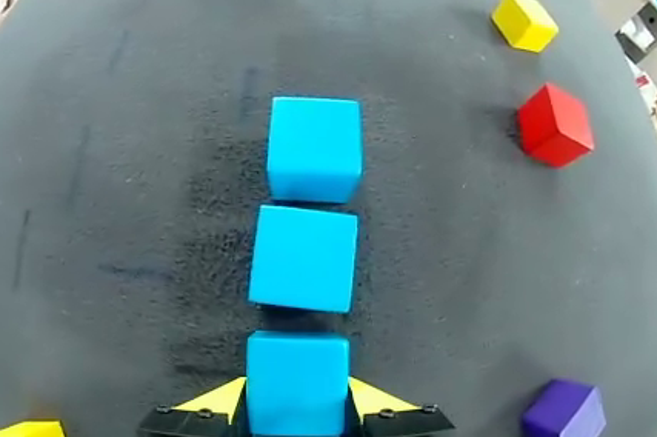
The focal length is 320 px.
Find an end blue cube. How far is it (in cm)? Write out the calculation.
Location: (296, 382)
Endpoints: (246, 383), (348, 383)
Span in the image = 348 - 246 = 102 px
True span ≈ 2.9 cm
Distance from the camera = focal length × true span / span in the image = 320 × 2.9 / 102 = 9.1 cm
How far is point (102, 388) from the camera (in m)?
0.117
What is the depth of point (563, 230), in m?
0.128
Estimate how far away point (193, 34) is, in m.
0.141
